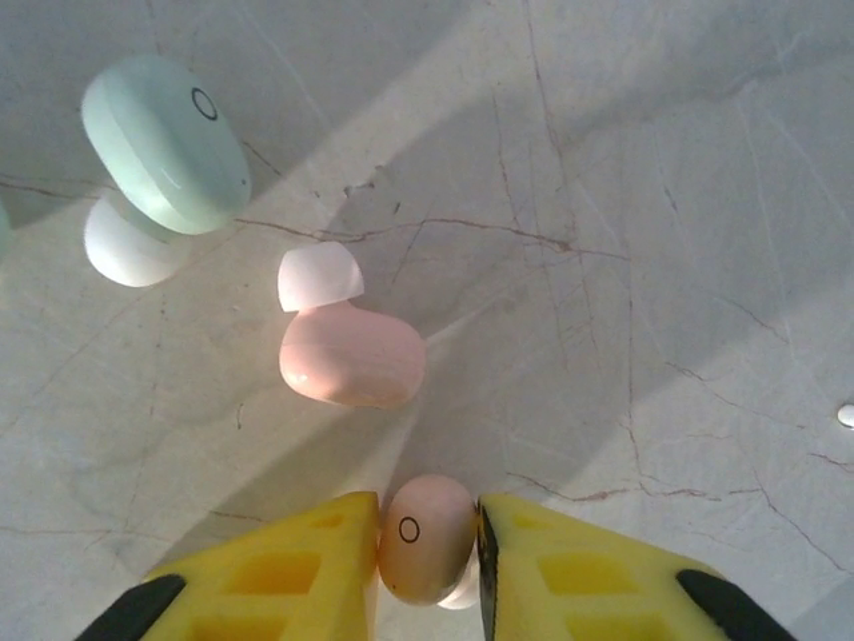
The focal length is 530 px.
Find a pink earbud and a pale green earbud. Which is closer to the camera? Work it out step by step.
Pink earbud: pixel (424, 528), depth ≈ 8.4 cm
Pale green earbud: pixel (166, 140), depth ≈ 6.0 cm
Compare the depths: 6.0 < 8.4
Closer to the camera: pale green earbud
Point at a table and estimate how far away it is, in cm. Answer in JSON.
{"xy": [641, 200], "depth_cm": 9.5}
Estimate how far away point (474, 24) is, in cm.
8.0
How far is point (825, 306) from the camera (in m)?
0.12
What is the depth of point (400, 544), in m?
0.08
